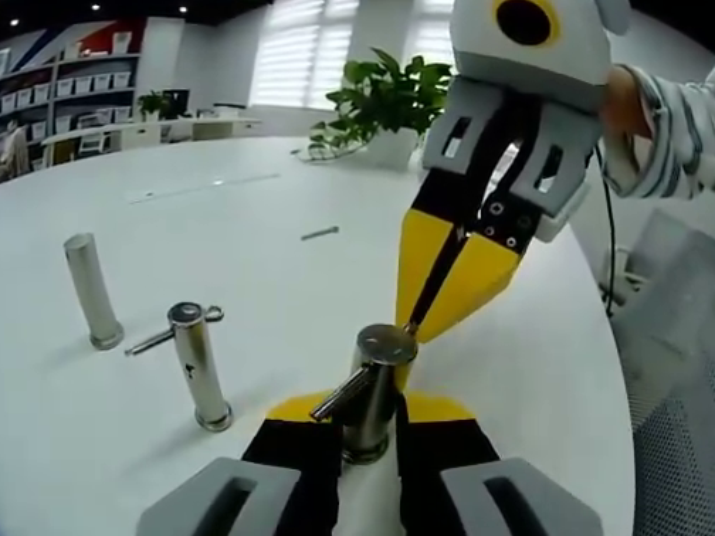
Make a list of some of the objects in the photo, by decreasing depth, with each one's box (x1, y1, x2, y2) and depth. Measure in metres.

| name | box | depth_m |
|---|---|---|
| white desk | [41, 116, 261, 167] | 2.744 |
| black computer monitor | [163, 89, 190, 119] | 2.579 |
| green potted plant | [138, 91, 169, 121] | 2.170 |
| green potted plant | [308, 48, 451, 169] | 0.734 |

